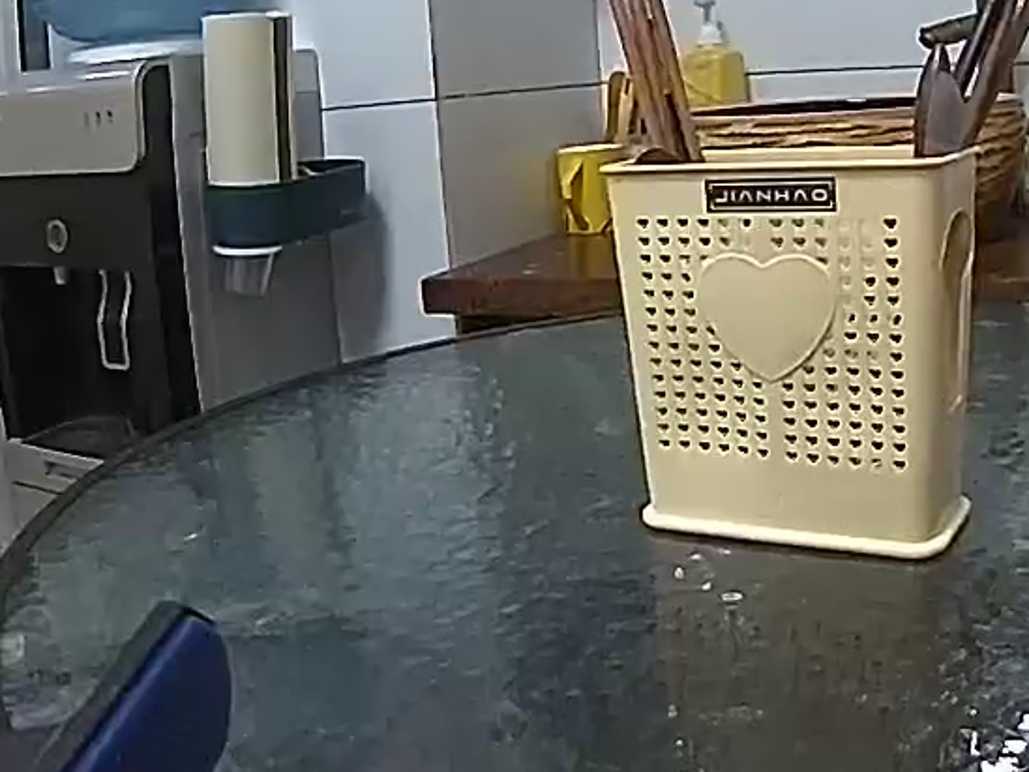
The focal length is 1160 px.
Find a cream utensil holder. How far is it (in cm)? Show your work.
Pixel: (795, 285)
Endpoints: (781, 543), (792, 149)
Size in pixels = √((792 − 781)² + (543 − 149)²) = 394 px
Real size ≈ 16.0 cm
Depth = focal length × real size ÷ size in pixels = 1160 × 16.0 ÷ 394 = 47.1 cm
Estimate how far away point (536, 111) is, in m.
1.40
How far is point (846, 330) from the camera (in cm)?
43.0
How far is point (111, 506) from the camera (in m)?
0.54
